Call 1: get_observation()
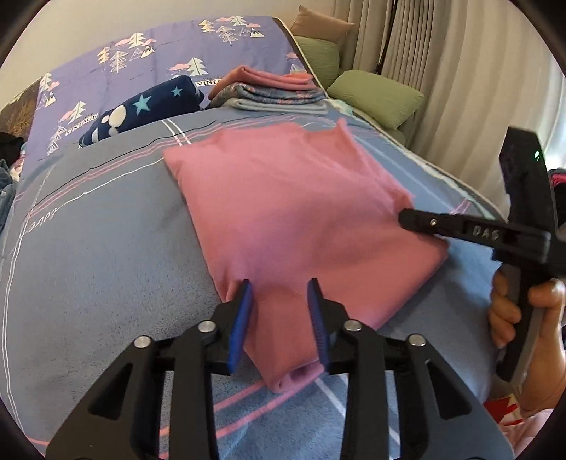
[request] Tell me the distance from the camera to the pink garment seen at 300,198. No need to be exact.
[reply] 17cm.
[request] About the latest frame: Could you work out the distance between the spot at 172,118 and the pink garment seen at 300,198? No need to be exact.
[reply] 38cm.
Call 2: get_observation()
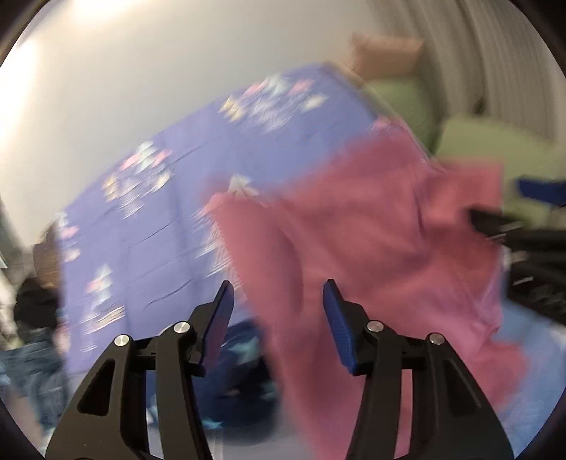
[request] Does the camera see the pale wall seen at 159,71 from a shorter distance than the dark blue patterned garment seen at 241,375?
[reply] No.
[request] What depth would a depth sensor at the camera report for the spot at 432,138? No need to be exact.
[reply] 73cm.
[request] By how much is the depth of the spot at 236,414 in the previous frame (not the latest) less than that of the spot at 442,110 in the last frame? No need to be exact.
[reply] 66cm.
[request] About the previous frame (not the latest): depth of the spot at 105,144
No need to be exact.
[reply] 30cm.
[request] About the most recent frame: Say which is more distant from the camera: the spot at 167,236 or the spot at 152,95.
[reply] The spot at 152,95.
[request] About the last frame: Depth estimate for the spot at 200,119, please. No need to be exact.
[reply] 72cm.
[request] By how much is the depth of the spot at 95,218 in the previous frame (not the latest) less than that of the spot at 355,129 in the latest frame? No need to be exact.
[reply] 49cm.
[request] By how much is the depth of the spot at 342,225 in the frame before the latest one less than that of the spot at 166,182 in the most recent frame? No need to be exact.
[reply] 49cm.
